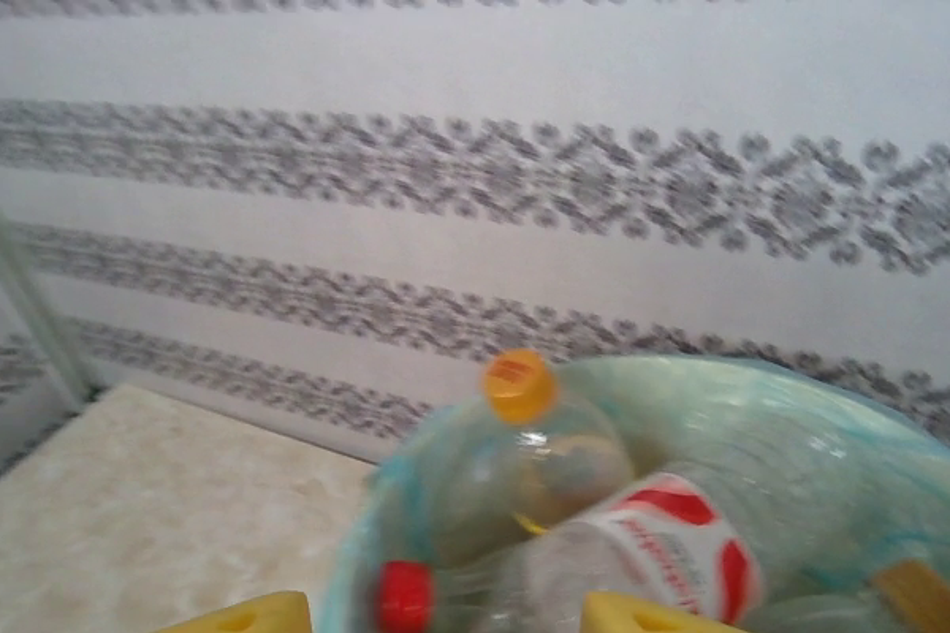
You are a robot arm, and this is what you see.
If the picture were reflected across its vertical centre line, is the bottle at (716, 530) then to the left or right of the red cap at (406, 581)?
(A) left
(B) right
A
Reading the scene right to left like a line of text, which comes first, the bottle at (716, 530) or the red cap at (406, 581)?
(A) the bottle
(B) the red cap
A
